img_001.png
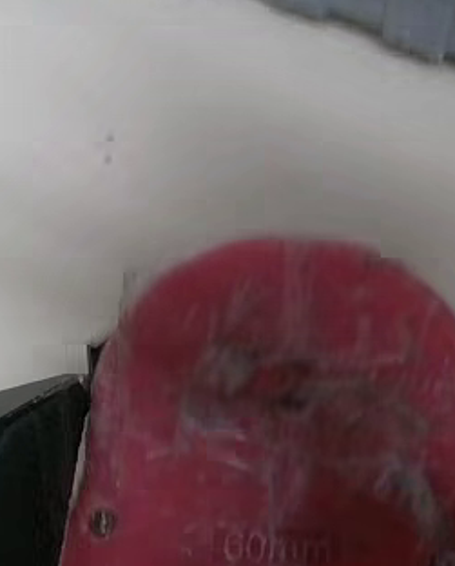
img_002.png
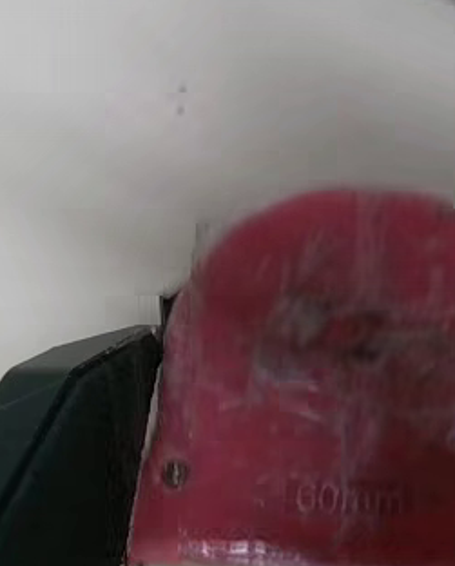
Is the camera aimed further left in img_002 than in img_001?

yes

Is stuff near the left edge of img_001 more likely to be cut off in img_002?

no

